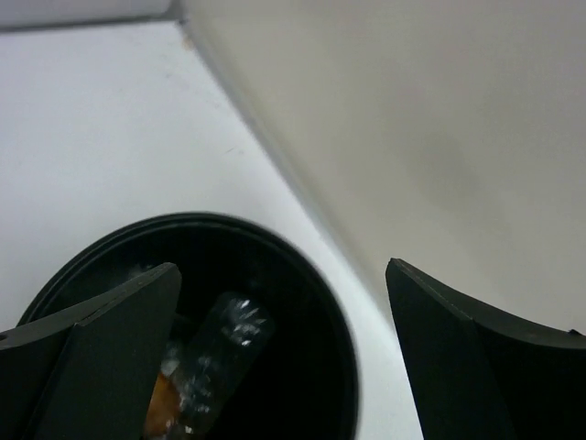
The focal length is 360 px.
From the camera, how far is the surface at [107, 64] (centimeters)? ~62.5 cm.
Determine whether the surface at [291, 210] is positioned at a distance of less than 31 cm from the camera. No.
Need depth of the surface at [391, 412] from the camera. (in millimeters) ~610 mm.
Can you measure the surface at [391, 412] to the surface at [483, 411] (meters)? ~0.620 m.
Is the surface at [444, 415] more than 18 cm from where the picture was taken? No.
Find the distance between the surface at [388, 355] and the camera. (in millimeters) ~657 mm.
